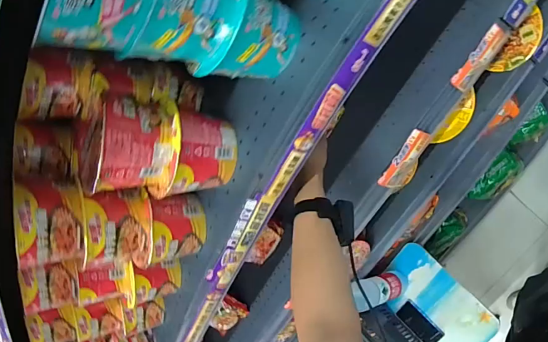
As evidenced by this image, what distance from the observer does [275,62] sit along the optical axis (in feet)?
1.522

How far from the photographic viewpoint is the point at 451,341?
3.223 ft

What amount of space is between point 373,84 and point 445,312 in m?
0.736

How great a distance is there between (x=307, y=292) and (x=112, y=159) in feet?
0.924

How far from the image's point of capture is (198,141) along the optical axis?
1.637ft

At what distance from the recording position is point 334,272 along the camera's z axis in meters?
0.476

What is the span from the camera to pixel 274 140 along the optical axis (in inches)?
19.60

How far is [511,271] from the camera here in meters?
1.257

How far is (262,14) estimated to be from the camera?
41.2 cm

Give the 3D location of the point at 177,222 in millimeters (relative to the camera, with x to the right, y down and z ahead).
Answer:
(-152, 78, 578)

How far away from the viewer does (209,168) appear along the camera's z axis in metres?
0.521

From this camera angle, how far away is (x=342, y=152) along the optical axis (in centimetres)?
76.4

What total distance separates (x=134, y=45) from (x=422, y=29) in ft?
1.681

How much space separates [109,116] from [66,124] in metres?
0.224

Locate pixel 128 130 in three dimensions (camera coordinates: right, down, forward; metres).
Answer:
(-0.179, -0.042, 0.437)

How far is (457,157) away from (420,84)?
30.8cm

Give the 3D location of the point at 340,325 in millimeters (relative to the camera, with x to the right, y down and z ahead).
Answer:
(67, 180, 420)
